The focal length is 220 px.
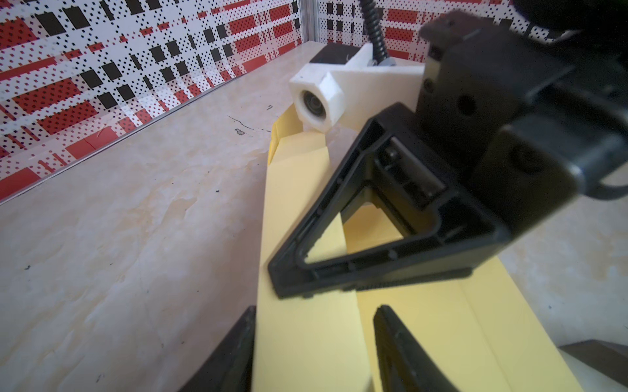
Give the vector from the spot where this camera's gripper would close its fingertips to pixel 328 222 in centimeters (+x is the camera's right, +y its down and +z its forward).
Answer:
(0.5, -3.9, 0.4)

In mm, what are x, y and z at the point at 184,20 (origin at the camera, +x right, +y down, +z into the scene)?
(-250, -302, 412)

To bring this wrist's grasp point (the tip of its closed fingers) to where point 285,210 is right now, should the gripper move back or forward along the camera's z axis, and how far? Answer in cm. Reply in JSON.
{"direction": "forward", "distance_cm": 2.0}

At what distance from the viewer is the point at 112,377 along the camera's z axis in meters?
0.162

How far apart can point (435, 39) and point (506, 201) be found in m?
0.053

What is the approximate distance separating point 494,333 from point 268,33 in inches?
25.86

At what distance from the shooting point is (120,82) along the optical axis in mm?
377

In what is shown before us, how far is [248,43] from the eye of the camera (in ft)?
1.713

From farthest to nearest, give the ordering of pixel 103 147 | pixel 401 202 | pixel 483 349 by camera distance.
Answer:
pixel 103 147 > pixel 483 349 > pixel 401 202

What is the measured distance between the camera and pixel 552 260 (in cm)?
19.9

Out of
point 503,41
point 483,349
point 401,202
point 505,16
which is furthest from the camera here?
point 505,16

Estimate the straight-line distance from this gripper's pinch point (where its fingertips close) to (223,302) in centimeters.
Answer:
13.1

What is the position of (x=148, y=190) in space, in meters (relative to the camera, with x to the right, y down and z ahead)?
(-0.215, -0.004, 0.279)

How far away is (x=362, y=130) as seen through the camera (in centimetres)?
9.7

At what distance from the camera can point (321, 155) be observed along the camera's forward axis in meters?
0.140

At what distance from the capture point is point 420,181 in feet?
0.274

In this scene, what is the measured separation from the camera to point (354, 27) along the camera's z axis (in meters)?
0.574

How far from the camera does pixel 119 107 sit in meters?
0.390

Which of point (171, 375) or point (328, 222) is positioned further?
point (171, 375)

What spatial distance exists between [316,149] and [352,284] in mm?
89

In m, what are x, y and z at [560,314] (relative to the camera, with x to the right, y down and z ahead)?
(0.188, 0.088, 0.172)

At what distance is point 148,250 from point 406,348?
25.5 centimetres

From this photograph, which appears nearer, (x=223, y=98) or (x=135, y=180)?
(x=135, y=180)

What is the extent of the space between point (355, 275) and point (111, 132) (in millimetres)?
501

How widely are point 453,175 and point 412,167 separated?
14 mm

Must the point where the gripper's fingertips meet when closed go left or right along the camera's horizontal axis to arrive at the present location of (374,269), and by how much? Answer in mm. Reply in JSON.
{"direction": "right", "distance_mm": 20}

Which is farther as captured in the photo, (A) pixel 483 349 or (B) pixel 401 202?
(A) pixel 483 349
